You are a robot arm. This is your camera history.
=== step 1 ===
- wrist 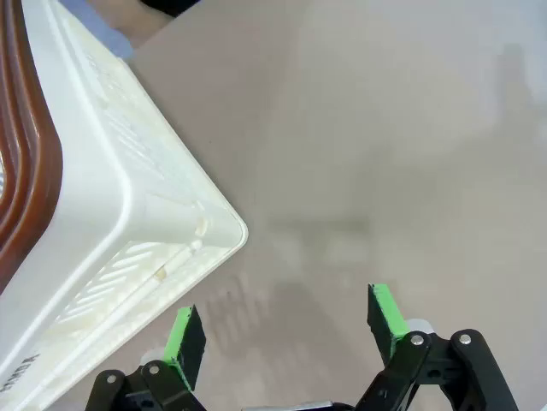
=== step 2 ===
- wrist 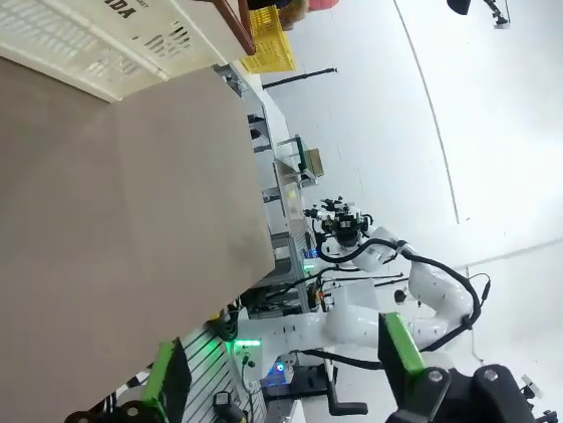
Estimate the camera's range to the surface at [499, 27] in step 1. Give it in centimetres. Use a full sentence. Relative to the camera, the surface at [499, 27] in step 1 sits at a depth of 24.3 cm.
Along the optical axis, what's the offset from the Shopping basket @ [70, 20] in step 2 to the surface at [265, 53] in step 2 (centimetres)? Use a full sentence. Relative to the Shopping basket @ [70, 20] in step 2, the surface at [265, 53] in step 2 is further back by 105.5 cm.
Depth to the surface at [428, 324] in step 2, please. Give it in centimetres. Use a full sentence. Along the camera's viewing axis, the surface at [428, 324] in step 2 is 92.6 cm out.
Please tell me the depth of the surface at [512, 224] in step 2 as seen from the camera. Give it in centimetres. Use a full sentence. The surface at [512, 224] in step 2 sits 379.9 cm from the camera.
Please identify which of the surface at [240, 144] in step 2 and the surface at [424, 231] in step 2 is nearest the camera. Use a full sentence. In the comparison between the surface at [240, 144] in step 2 and the surface at [424, 231] in step 2, the closer to the camera is the surface at [240, 144] in step 2.
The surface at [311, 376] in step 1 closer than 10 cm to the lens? nope
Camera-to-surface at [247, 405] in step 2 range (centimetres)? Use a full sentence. Looking through the camera, the surface at [247, 405] in step 2 is about 101.6 cm away.
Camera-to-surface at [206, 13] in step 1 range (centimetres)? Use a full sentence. Relative to the camera, the surface at [206, 13] in step 1 sits at a depth of 29.5 cm.
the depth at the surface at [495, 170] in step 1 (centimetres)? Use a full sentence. The surface at [495, 170] in step 1 has a depth from the camera of 23.0 cm.
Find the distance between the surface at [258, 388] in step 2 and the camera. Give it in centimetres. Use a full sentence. Measured from the camera, the surface at [258, 388] in step 2 is 111.6 cm away.
